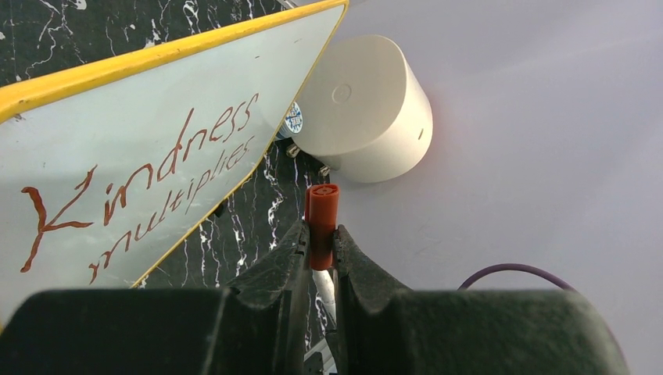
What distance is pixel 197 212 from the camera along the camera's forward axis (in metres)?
0.364

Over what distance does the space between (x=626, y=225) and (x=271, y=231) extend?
1.997 ft

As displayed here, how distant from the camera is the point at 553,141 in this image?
625 mm

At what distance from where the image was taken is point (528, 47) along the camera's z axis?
644 millimetres

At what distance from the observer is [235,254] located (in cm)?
49.7

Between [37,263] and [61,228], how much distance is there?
21 mm

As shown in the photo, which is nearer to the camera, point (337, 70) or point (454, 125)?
point (337, 70)

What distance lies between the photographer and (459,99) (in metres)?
0.702

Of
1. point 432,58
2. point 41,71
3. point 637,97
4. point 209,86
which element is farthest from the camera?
point 432,58

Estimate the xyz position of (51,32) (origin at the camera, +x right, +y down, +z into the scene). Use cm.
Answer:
(-26.0, -15.0, 31.6)

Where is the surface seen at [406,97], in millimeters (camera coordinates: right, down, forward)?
(129, -148, 534)

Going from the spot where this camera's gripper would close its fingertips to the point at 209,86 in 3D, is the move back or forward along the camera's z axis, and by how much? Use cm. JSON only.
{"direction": "forward", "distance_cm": 3.8}

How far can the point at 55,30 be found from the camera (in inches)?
12.58

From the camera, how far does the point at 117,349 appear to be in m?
0.032

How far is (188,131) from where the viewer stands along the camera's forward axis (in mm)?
204

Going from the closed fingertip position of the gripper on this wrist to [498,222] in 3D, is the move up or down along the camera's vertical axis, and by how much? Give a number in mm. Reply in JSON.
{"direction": "down", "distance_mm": 45}

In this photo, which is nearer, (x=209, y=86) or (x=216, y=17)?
(x=209, y=86)

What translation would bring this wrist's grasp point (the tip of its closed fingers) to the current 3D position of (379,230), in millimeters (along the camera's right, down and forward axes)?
(127, 73, 631)

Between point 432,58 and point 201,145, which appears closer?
point 201,145

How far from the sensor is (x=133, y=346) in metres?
0.032

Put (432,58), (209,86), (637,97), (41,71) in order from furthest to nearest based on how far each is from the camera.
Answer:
1. (432,58)
2. (637,97)
3. (41,71)
4. (209,86)

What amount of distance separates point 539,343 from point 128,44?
467 millimetres

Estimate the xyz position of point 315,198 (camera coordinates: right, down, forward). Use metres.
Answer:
(-0.004, 0.003, 0.130)

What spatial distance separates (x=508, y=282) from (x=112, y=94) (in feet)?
2.384

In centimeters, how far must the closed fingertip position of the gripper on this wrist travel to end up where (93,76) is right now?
10.0

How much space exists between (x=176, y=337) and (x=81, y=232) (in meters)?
0.173

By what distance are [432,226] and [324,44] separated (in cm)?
48.8
